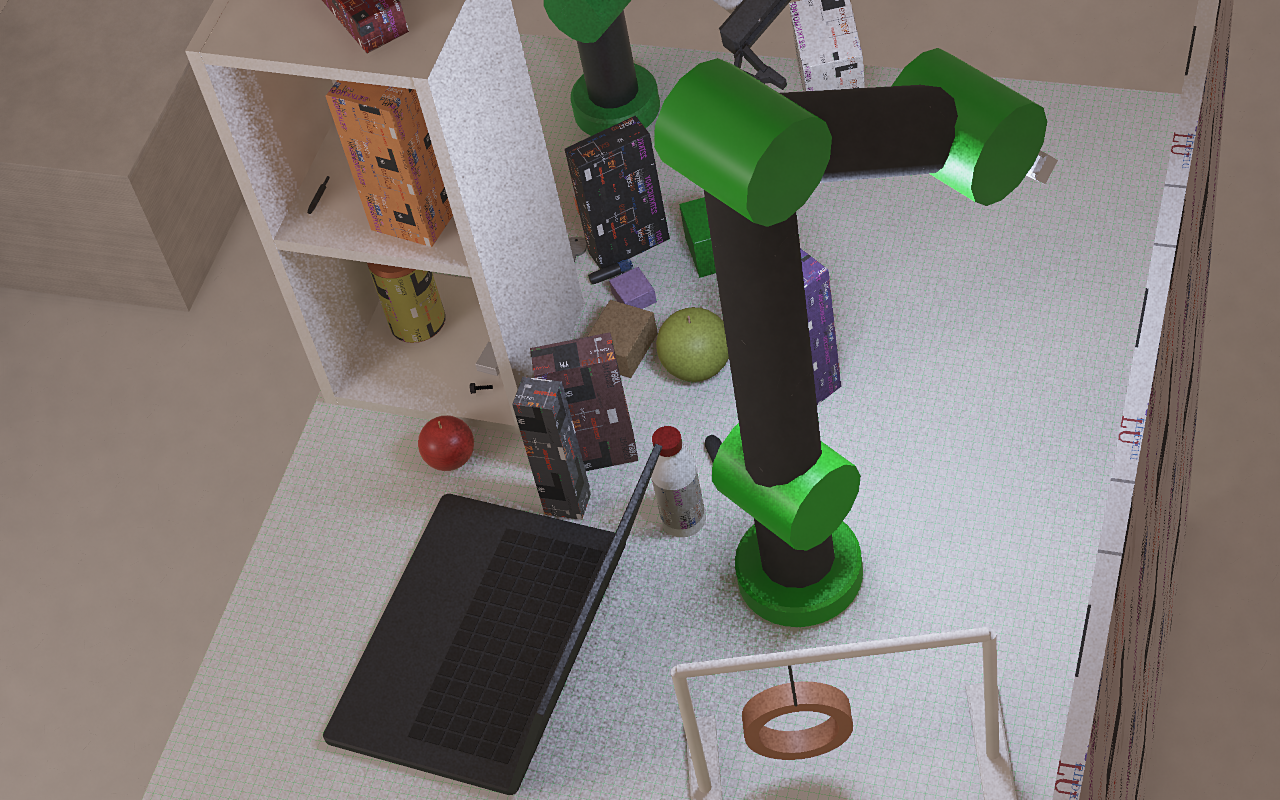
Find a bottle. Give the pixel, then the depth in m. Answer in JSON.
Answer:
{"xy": [677, 485], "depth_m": 2.364}

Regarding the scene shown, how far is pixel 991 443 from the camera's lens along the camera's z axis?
8.063 ft

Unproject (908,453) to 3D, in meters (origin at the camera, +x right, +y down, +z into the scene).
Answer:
(0.288, 0.057, 2.465)

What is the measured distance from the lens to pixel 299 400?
150.00 inches

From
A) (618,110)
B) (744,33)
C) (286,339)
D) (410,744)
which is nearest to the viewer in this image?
(410,744)

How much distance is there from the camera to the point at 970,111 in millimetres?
1954

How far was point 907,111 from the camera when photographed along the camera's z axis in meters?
1.934

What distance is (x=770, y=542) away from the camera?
2286mm

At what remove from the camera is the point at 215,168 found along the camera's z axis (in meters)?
3.987

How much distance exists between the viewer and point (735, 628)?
7.742ft

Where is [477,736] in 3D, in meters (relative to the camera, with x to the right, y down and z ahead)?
(-0.163, 0.338, 2.308)

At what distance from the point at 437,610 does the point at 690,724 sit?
388mm

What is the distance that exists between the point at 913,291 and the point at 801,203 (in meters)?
0.724

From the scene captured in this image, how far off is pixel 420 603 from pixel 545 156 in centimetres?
49.3

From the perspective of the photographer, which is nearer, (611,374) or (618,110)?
(611,374)

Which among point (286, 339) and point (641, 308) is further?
point (286, 339)

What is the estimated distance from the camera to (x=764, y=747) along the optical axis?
7.165 ft

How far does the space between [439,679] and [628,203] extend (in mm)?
607
